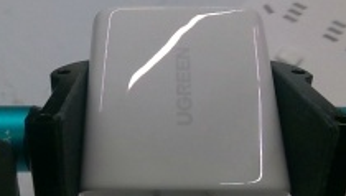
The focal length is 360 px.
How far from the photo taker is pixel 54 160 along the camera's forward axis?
0.08m

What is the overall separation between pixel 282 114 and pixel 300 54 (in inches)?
4.75

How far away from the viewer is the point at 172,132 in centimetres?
9.3

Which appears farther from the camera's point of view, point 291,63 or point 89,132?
point 291,63

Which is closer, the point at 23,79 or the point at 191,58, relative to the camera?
the point at 191,58

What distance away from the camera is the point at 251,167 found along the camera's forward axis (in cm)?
9.1

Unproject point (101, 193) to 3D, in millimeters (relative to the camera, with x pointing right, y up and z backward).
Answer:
(-18, -24, -90)

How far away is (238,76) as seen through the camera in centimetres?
10.0

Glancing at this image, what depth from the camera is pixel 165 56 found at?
0.339 ft

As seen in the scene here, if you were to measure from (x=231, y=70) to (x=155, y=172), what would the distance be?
0.04 metres

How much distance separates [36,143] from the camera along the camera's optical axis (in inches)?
2.96

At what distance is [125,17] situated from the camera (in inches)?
4.47

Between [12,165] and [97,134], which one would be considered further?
[97,134]

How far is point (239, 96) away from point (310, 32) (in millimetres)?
142

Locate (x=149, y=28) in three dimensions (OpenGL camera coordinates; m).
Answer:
(-0.008, 0.022, -0.110)

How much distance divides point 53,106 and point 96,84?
20 millimetres

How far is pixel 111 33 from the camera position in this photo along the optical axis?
0.359ft
